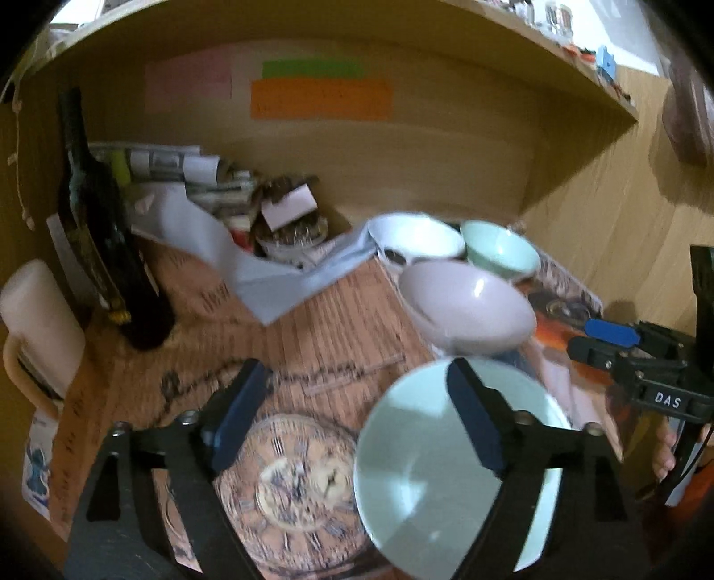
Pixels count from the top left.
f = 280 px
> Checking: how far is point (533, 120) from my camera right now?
14.6 inches
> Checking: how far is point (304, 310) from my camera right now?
12.5 inches
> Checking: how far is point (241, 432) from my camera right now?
3.0 inches
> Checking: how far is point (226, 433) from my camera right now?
2.6 inches
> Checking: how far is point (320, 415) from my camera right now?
8.3 inches
